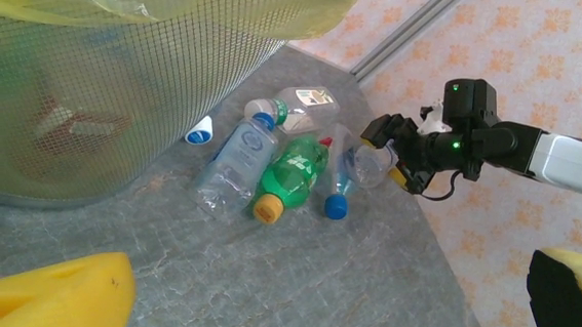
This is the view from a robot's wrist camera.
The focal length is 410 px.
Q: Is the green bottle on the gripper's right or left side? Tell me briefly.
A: It's left for the green bottle.
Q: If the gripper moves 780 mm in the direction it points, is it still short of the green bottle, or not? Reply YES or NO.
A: NO
